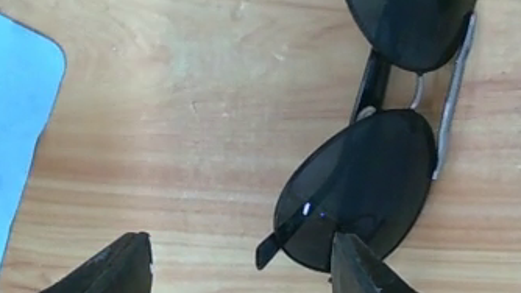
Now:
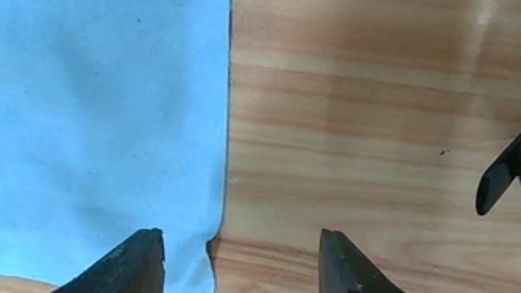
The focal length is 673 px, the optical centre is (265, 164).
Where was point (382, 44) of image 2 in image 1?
[229, 179]
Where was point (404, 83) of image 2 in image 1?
[245, 201]
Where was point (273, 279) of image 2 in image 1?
out of view
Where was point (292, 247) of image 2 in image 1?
out of view
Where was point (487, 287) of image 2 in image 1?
out of view
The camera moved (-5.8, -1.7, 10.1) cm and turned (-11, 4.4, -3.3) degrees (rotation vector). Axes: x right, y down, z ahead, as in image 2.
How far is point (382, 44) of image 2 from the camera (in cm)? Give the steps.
In image 1: (229, 179)
Lens distortion: small
With the camera's turn undone = (229, 179) rotated by (11, -4.4, 3.3) degrees = (179, 45)
Parallax in x = 179 − 382 = -203 px
Pixels from centre = 179 − 265 = -86 px
Depth = (focal length × move right − pixels from centre × move ahead) / parallax = (673 × (-5.8) − (-86) × 10.1) / (-203) = (-3903.4 − (-868.6)) / (-203) = -3034.8 / (-203) = 14.9 cm
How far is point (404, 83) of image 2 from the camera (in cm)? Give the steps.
In image 1: (245, 201)
Lens distortion: small
With the camera's turn undone = (245, 201) rotated by (11, -4.4, 3.3) degrees = (194, 68)
Parallax in x = 194 − 404 = -210 px
Pixels from centre = 194 − 265 = -71 px
Depth = (focal length × move right − pixels from centre × move ahead) / parallax = (673 × (-5.8) − (-71) × 10.1) / (-210) = (-3903.4 − (-717.1)) / (-210) = -3186.3 / (-210) = 15.2 cm
